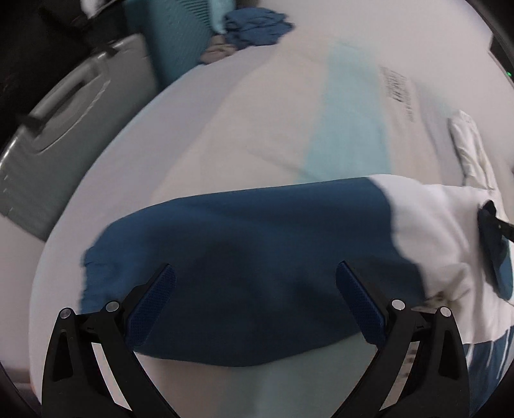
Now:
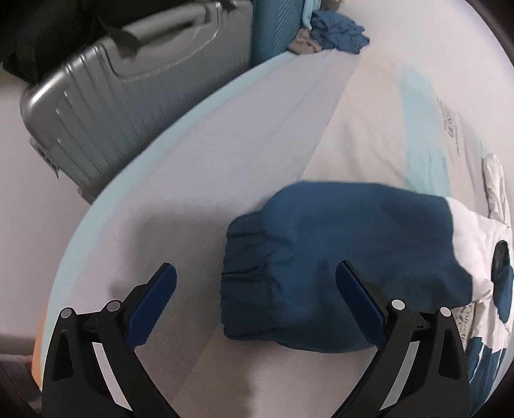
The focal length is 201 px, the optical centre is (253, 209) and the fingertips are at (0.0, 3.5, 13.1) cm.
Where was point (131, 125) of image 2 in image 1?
[58, 182]
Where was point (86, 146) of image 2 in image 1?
[30, 208]
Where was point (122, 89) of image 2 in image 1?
[42, 159]
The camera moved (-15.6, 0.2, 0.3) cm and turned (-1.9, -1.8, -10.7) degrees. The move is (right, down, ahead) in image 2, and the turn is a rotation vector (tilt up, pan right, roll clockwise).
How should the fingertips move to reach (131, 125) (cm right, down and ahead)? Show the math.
In image 1: (58, 182)
Lens distortion: too large to triangulate
Depth: about 23.5 cm
Right of the camera: about -17.8 cm
Down from the camera: about -12.4 cm
From the fingertips = (right, down, depth) - fingertips = (-17.8, -12.4, 23.5) - (0.0, 3.5, 13.1) = (-17.8, -15.9, 10.4) cm
Between the fingers? no
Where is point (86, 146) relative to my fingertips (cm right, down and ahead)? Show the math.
In image 1: (30, 208)
Lens distortion: too large to triangulate
Depth: about 18.3 cm
Right of the camera: about -21.7 cm
Down from the camera: about -8.2 cm
From the fingertips = (right, down, depth) - fingertips = (-21.7, -8.2, 18.3) - (0.0, 3.5, 13.1) = (-21.7, -11.7, 5.2) cm
Between the fingers? no
